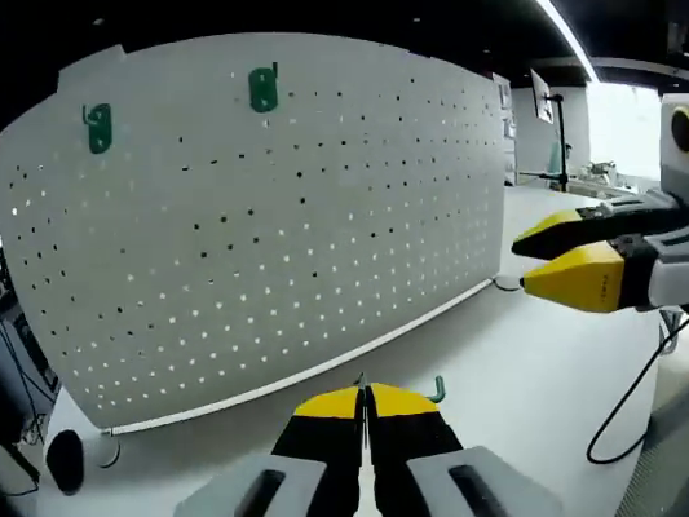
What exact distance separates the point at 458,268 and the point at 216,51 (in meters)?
0.426

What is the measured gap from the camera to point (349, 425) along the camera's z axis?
76 mm

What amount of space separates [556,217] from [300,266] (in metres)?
0.227

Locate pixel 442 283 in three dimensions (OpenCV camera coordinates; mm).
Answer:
(148, 38, 395)

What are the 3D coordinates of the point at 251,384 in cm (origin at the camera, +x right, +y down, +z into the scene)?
(-10.9, 14.4, 28.0)

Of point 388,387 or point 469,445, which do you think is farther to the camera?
point 469,445

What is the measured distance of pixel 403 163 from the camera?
30.3 cm

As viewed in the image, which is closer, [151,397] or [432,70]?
[151,397]

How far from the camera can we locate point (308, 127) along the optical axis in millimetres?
236

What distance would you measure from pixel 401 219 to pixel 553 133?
5.282m

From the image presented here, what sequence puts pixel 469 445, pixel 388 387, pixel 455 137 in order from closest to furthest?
pixel 388 387 < pixel 469 445 < pixel 455 137

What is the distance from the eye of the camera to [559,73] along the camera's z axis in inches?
119.29

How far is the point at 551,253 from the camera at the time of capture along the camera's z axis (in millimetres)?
127

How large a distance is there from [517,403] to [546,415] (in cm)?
3.7

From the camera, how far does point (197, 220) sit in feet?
0.697

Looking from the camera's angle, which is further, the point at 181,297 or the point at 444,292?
the point at 444,292

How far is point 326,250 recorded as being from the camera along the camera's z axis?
0.283m

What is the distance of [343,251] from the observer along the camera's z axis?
0.962ft

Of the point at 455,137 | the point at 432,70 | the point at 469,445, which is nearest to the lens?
the point at 469,445

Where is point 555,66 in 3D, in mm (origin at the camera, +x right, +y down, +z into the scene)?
(3760, -3532, 2895)

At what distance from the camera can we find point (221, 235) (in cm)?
22.7

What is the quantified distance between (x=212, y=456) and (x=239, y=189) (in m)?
0.267

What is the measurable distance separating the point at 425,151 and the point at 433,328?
24.5 cm
